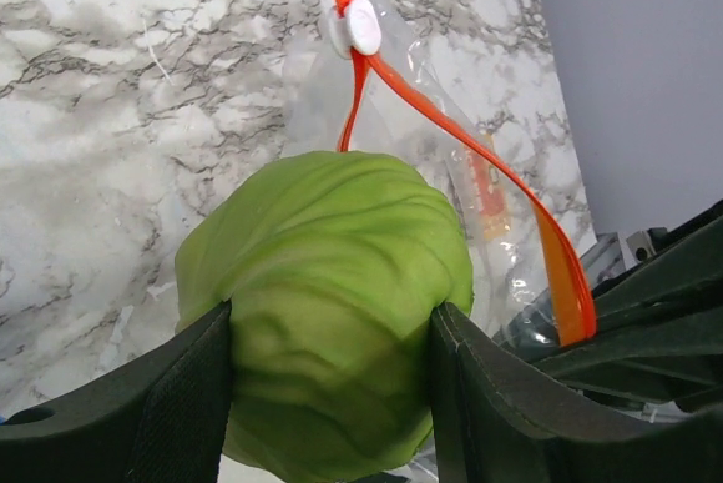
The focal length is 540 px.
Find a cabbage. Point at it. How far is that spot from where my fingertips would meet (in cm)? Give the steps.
Where the fingertips would meet: at (332, 312), depth: about 14.9 cm
Cabbage: at (324, 226), depth: about 13.6 cm
Ahead = object depth - fingertip depth = 13.6 - 14.9 = -1.3 cm
Right of the fingertips: about -0.1 cm
Down from the fingertips: about -2.3 cm
Straight-line distance = sqrt(ahead^2 + right^2 + down^2) = sqrt((-1.3)^2 + (-0.1)^2 + (-2.3)^2) = 2.6 cm
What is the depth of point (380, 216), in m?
0.141
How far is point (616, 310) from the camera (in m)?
0.180
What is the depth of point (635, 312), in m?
0.179
